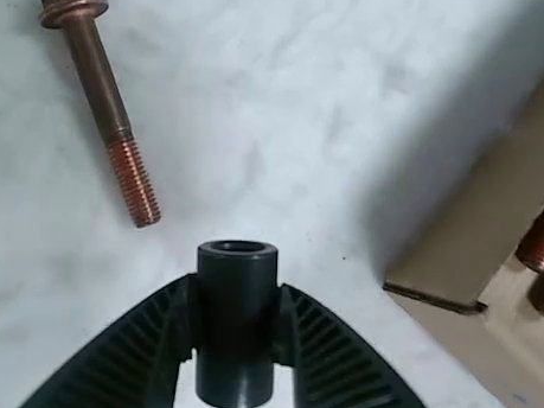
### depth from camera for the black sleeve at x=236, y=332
11.9 cm

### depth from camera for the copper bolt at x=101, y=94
15.4 cm

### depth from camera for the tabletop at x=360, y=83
18.0 cm

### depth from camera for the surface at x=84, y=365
9.4 cm

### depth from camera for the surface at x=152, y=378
9.2 cm

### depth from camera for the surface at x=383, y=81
18.2 cm

